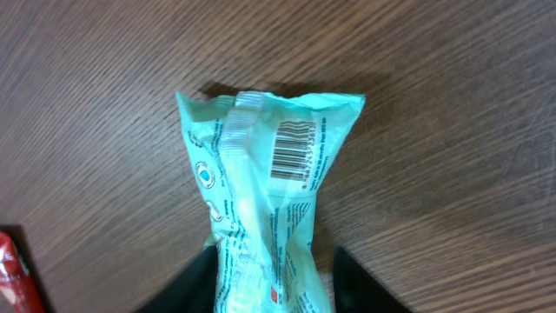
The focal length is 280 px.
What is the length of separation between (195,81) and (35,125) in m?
0.12

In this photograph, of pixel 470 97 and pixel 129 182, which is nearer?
pixel 470 97

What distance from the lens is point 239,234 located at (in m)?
0.10

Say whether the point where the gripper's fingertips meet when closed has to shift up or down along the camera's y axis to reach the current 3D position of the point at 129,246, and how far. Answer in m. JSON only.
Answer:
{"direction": "down", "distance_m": 0.025}

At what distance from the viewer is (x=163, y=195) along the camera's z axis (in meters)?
0.17

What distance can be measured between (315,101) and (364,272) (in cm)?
6.7

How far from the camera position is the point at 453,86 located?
11.6 centimetres

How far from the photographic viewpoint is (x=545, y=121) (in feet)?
0.36

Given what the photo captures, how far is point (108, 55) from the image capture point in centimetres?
15.1

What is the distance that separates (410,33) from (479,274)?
0.12 meters

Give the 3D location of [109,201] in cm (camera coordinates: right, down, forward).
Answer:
(-10.6, 2.9, 17.9)

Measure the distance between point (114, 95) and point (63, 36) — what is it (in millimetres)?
42

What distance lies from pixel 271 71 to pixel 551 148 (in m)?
0.12

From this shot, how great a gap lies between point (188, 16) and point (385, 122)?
0.345ft

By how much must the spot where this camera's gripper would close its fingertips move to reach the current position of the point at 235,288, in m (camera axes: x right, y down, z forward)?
(-0.013, 0.010, 0.000)

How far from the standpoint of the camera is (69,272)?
0.21m

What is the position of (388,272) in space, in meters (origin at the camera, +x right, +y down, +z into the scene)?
(0.059, 0.061, 0.145)

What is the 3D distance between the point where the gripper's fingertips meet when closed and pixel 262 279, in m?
0.008

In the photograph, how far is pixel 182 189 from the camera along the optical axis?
162 millimetres

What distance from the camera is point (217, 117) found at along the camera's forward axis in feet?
0.35

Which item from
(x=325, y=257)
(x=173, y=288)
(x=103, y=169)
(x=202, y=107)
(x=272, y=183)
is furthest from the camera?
(x=103, y=169)

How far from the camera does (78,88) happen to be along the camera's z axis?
6.35 inches

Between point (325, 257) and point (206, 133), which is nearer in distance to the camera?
point (206, 133)

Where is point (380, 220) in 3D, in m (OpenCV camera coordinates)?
(0.052, 0.032, 0.139)

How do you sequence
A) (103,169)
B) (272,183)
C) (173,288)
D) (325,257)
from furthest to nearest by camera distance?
1. (103,169)
2. (325,257)
3. (272,183)
4. (173,288)

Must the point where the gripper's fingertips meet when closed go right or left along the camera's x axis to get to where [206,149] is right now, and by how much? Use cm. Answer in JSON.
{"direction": "left", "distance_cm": 2.5}

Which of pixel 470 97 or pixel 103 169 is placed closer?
pixel 470 97
